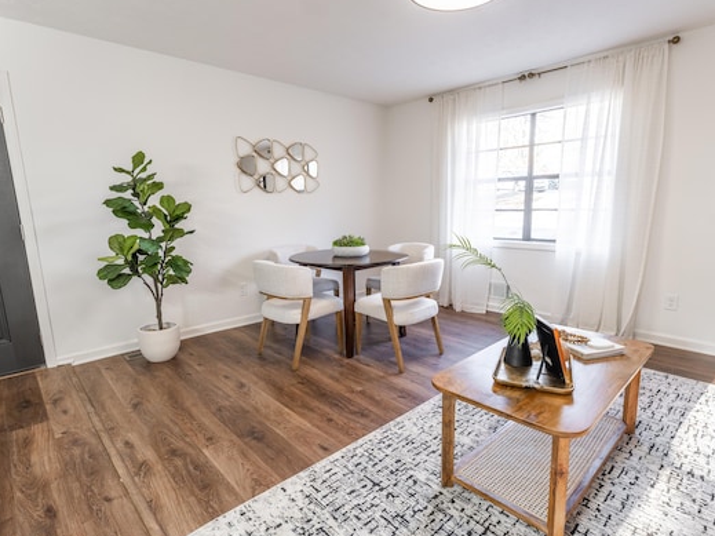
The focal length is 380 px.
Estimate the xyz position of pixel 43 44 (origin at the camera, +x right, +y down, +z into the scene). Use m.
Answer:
(-2.18, -1.55, 2.81)

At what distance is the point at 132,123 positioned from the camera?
3.21 metres

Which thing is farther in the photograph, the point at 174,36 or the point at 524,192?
the point at 524,192

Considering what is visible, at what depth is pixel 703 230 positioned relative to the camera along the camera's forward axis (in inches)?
112

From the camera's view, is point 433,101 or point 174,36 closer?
point 174,36

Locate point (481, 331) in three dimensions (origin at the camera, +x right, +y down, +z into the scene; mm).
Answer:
(1195, 610, 3602)

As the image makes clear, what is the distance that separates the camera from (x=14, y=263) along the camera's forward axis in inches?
111

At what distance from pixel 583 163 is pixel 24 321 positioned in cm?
463

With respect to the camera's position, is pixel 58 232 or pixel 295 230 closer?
pixel 58 232

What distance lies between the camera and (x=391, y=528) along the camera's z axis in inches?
55.5

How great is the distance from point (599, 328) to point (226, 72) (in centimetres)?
416

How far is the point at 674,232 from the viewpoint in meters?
2.98

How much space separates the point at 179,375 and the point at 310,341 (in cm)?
108

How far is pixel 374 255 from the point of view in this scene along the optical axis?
3414 millimetres

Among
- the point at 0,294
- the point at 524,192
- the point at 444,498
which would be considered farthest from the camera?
the point at 524,192

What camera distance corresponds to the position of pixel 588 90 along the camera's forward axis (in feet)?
10.7

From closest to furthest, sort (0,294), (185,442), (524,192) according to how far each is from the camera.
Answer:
(185,442)
(0,294)
(524,192)

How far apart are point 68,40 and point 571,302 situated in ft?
15.2

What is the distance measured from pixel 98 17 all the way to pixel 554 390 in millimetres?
3459

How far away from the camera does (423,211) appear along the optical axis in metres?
4.77

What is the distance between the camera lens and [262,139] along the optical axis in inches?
155

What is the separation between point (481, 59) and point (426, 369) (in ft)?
8.80

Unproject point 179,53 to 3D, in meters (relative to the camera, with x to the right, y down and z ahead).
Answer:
(-1.46, -1.77, 3.27)
